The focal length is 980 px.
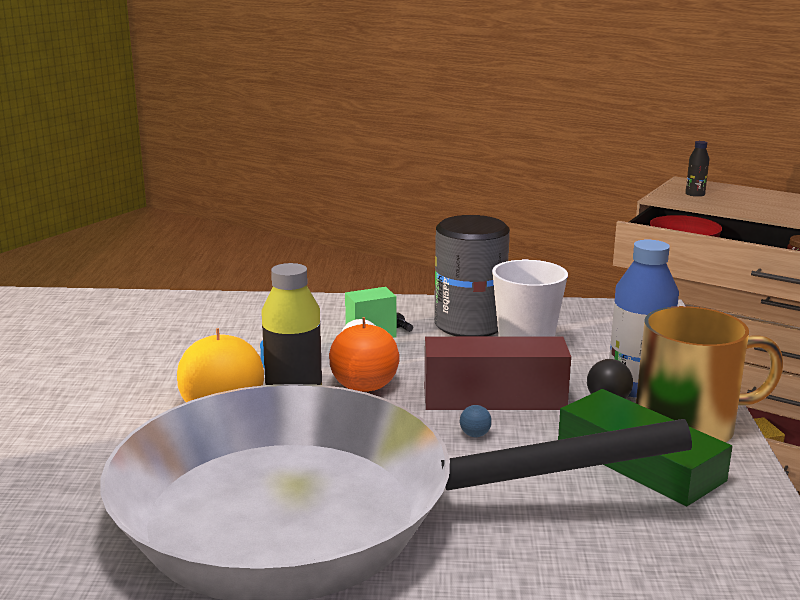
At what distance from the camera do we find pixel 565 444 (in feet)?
2.23

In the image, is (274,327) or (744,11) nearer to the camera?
(274,327)

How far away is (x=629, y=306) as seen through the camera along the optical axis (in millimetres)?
849

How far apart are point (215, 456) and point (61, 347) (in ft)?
0.94

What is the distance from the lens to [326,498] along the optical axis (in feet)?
2.35

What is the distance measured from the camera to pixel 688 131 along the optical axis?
10.111 ft

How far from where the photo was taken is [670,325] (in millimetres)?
837

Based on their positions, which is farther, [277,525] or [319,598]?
[277,525]

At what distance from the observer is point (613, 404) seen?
794 millimetres

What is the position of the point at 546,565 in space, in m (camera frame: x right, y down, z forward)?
(0.097, 0.176, 0.650)

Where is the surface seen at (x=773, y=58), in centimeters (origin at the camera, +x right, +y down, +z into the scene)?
(109.8, -71.0, 288.1)

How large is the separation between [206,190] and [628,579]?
3.85 metres

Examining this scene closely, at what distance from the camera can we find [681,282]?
244.7 cm

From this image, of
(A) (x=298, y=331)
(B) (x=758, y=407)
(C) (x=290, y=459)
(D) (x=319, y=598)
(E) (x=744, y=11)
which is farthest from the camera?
(E) (x=744, y=11)

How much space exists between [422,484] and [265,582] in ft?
0.51

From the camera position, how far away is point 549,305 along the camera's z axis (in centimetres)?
91.5

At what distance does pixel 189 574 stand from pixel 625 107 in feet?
9.25
